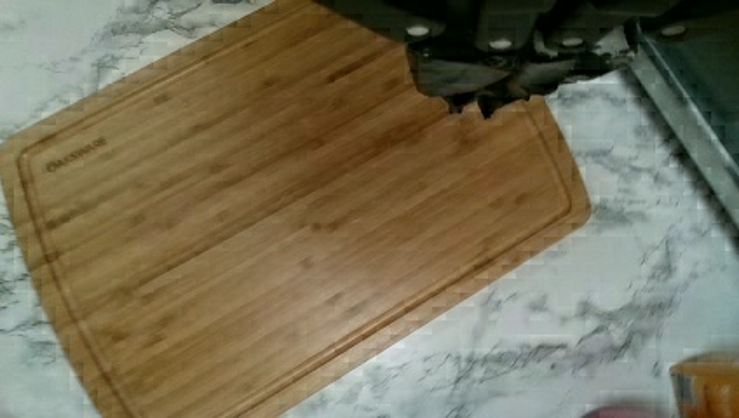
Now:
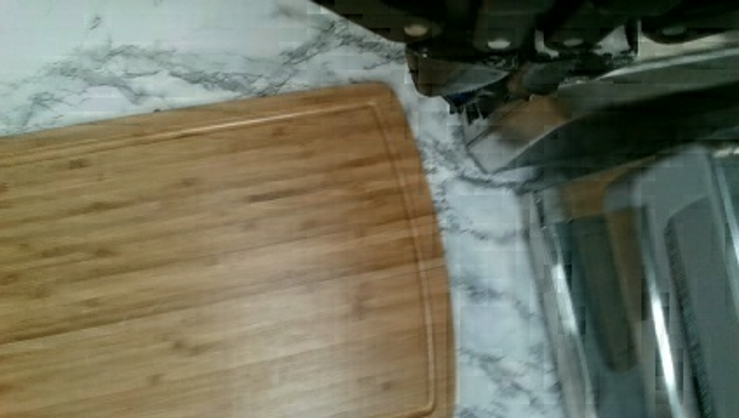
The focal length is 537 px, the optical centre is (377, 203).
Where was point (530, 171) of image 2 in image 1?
out of view
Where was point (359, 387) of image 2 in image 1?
[495, 210]
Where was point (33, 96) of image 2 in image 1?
[96, 62]
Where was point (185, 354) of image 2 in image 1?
[325, 232]
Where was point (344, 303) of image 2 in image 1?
[451, 142]
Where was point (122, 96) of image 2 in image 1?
[177, 35]
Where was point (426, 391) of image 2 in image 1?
[557, 194]
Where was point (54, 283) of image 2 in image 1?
[181, 209]
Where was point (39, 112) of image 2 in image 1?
[106, 74]
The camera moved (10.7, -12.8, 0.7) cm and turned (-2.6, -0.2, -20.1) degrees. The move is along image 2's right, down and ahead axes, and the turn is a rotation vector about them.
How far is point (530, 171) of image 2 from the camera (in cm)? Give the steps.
Match in image 1: out of view, so can't triangulate
Depth by eye ≈ 48.9 cm
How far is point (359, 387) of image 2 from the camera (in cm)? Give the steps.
Match in image 1: (495, 210)
Lens distortion: small
With the camera's turn undone = (495, 210) rotated by (2.6, 0.2, 20.1) degrees = (491, 227)
Parallax in y = 227 − 387 = -160 px
Pixels from centre = 227 − 203 = 24 px
Depth = (focal length × move down − pixels from centre × move ahead) / parallax = (537 × (-12.8) − 24 × 0.7) / (-160) = (-6873.6 − 16.8) / (-160) = -6890.4 / (-160) = 43.1 cm
